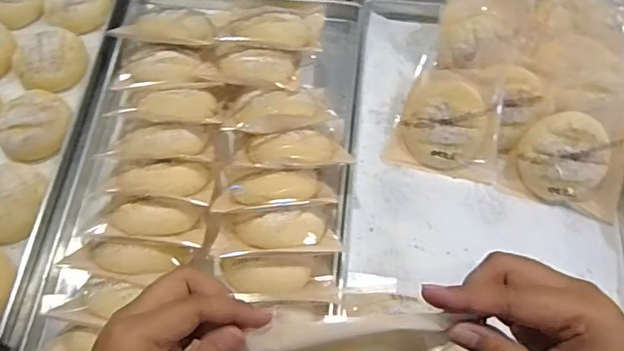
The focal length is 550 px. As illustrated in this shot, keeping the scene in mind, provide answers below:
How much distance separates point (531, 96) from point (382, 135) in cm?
17.8

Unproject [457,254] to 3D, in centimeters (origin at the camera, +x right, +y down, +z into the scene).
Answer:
(16.5, 9.1, 64.4)

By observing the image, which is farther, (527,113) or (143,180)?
(527,113)

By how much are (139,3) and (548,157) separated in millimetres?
589

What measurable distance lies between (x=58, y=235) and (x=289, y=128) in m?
0.303

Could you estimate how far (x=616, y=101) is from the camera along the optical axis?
2.159 feet

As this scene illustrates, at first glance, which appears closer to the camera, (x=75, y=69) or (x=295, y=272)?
(x=295, y=272)

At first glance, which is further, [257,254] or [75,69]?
[75,69]

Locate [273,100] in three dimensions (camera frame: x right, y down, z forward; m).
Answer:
(-0.046, -0.088, 0.648)

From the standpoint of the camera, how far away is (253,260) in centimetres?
57.8

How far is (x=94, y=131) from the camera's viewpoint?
686 millimetres

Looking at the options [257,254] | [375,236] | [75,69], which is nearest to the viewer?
[257,254]

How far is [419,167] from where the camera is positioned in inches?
27.52

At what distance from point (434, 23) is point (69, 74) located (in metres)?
0.496

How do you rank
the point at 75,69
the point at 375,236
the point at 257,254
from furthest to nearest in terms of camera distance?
the point at 75,69
the point at 375,236
the point at 257,254

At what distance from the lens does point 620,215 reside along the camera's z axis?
0.673m

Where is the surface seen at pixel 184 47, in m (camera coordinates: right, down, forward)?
(-0.170, -0.170, 0.726)

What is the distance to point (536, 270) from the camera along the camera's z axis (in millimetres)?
289

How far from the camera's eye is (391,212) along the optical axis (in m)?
0.671

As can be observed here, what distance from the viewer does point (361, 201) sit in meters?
0.673

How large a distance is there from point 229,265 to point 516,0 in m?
0.499

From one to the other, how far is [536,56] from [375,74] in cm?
19.8

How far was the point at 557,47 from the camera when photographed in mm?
700
